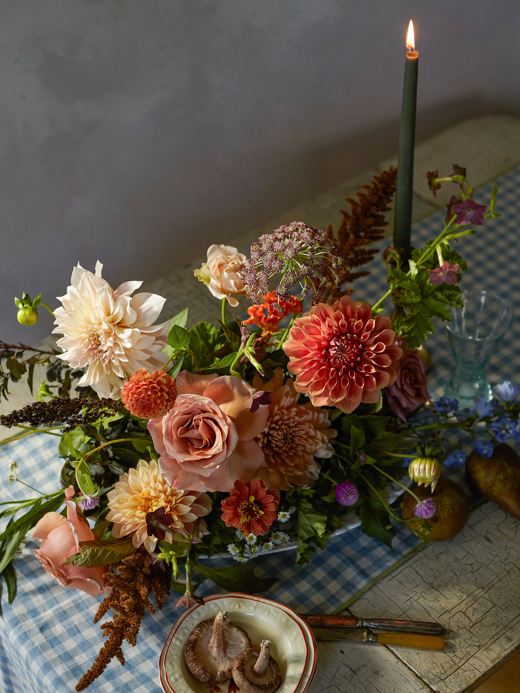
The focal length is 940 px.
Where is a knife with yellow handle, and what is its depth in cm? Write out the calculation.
Pixel: (378, 637)
Edge pixels: (311, 628), (445, 644)
Apparent size = √((445 − 311)² + (644 − 628)²) = 135 px
Physical size ≈ 13.7 cm
Depth = focal length × physical size ÷ apparent size = 940 × 13.7 ÷ 135 = 95.4 cm
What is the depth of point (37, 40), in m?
1.297
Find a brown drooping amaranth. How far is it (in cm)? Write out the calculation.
Pixel: (362, 229)
Edge pixels: (331, 303), (391, 167)
Apparent size = √((391 − 331)² + (303 − 167)²) = 149 px
Physical size ≈ 16.2 cm
Depth = focal length × physical size ÷ apparent size = 940 × 16.2 ÷ 149 = 102.2 cm
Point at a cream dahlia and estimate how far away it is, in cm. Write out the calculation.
Pixel: (108, 330)
Edge pixels: (73, 268), (133, 372)
Apparent size = √((133 − 73)² + (372 − 268)²) = 120 px
Physical size ≈ 11.1 cm
Depth = focal length × physical size ÷ apparent size = 940 × 11.1 ÷ 120 = 87.0 cm
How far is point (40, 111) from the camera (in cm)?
136.0
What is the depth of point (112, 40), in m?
1.380
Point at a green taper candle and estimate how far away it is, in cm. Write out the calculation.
Pixel: (406, 150)
Edge pixels: (404, 258), (410, 19)
Apparent size = √((410 − 404)² + (258 − 19)²) = 239 px
Physical size ≈ 25.6 cm
Depth = focal length × physical size ÷ apparent size = 940 × 25.6 ÷ 239 = 100.7 cm
